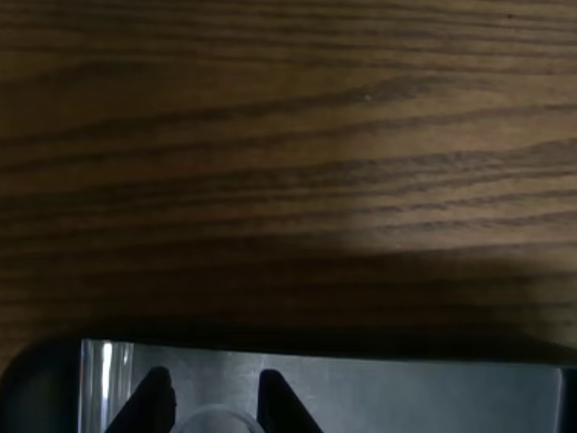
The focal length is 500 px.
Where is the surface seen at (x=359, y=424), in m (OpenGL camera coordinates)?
(0.024, -0.071, -0.176)

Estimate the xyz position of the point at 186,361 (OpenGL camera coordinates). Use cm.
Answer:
(-3.5, -4.9, -16.6)

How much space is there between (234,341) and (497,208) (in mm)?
100

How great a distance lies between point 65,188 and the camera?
0.159 m

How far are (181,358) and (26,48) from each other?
0.386ft

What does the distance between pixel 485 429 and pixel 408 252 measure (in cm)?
6.7

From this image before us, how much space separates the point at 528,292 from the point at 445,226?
36 mm

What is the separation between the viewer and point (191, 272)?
166 millimetres

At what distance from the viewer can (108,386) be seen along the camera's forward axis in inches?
6.36

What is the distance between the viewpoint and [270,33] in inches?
6.54

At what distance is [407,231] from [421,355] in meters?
0.042

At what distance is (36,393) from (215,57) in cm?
12.1

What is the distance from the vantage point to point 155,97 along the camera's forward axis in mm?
162

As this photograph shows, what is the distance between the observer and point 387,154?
0.173 m

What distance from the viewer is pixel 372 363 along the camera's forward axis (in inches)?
6.87

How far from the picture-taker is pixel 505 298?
18.0 cm

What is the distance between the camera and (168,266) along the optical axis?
16.5 cm

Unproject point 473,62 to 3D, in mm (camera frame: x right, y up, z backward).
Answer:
(60, 51, -175)
